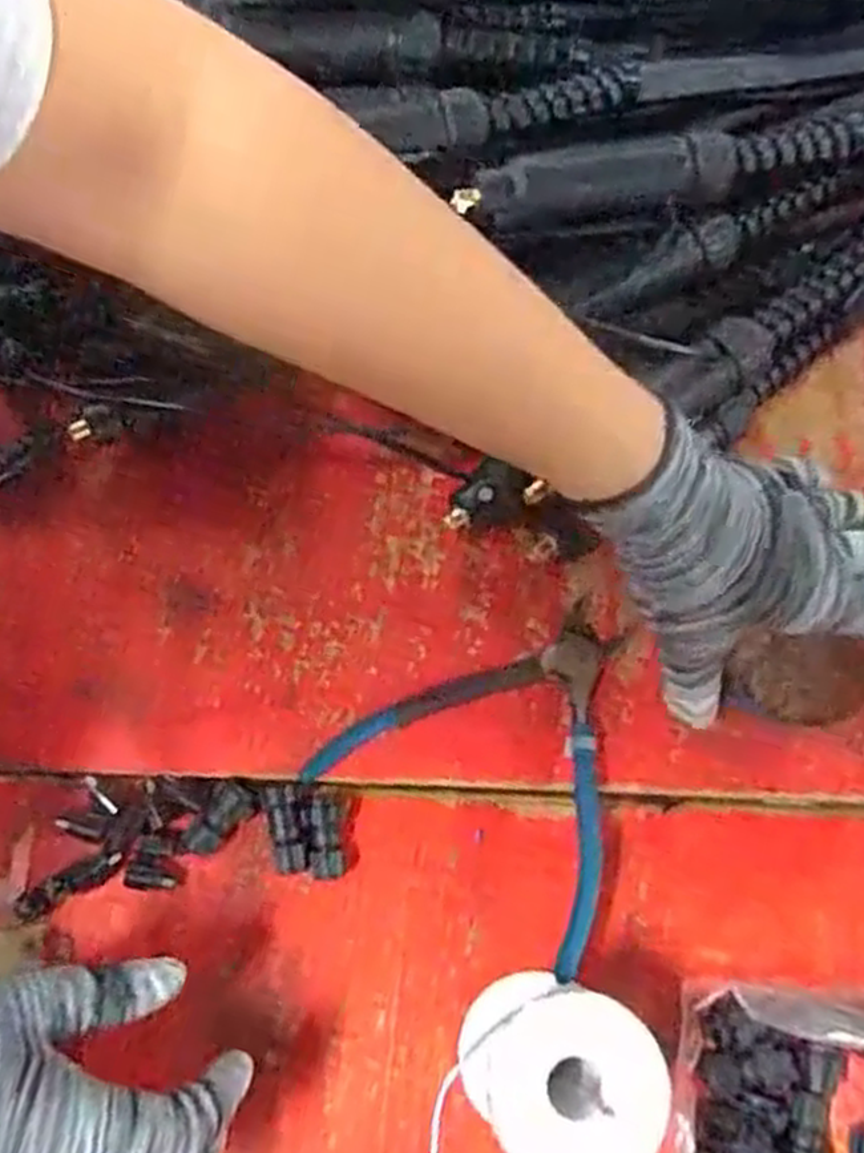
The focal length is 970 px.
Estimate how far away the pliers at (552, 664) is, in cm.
42.0
